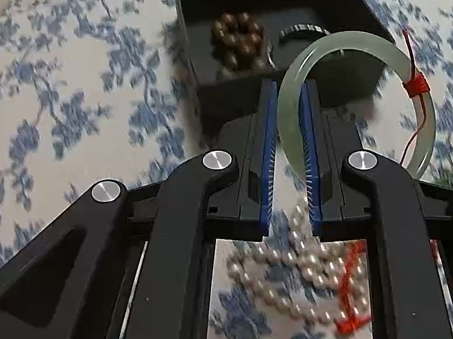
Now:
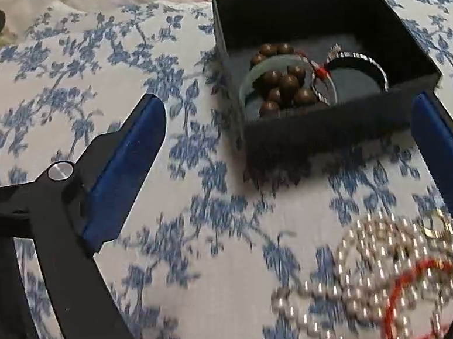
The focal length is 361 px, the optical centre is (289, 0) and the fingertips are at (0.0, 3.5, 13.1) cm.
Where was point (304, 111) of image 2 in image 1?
[259, 75]
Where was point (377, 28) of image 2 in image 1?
[335, 2]
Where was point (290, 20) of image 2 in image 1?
out of view
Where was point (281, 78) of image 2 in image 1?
[238, 46]
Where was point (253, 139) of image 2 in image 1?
[208, 102]
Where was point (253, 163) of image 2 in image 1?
[209, 130]
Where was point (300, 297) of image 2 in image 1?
[255, 263]
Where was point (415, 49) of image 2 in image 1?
[373, 22]
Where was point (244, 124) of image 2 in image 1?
[199, 87]
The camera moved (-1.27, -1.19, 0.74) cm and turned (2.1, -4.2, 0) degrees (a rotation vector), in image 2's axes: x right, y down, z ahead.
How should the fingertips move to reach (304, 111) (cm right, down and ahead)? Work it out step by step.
In image 1: (259, 75)
Lens distortion: too large to triangulate
Estimated depth ~ 18.6 cm
Right of the camera ~ 0.8 cm
Down from the camera ~ 5.9 cm
Offset = (right, down, depth) - fingertips = (0.8, 5.9, 18.6) - (0.0, 3.5, 13.1) = (0.8, 2.4, 5.5) cm
Between the fingers? no
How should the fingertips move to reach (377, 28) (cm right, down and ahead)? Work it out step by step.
In image 1: (335, 2)
Lens distortion: too large to triangulate
Estimated depth ~ 28.6 cm
Right of the camera ~ 7.1 cm
Down from the camera ~ 2.3 cm
Offset = (right, down, depth) - fingertips = (7.1, 2.3, 28.6) - (0.0, 3.5, 13.1) = (7.1, -1.2, 15.5) cm
Between the fingers? no
